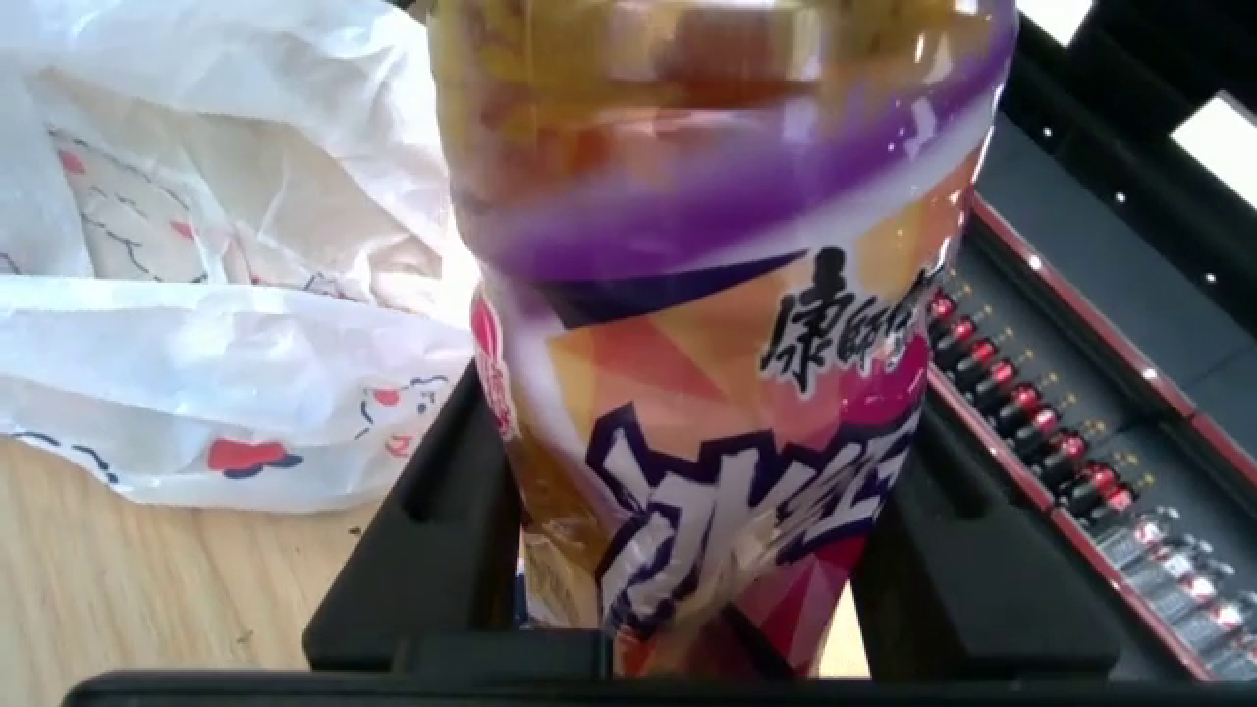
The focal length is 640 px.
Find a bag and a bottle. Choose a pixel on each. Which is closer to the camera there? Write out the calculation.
Bag: pixel (238, 268), depth ≈ 30.7 cm
Bottle: pixel (1128, 541), depth ≈ 145.4 cm
Compare the depths: 30.7 < 145.4
Answer: bag
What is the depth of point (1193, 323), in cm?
179.1
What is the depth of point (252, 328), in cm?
18.5
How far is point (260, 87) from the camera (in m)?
0.36
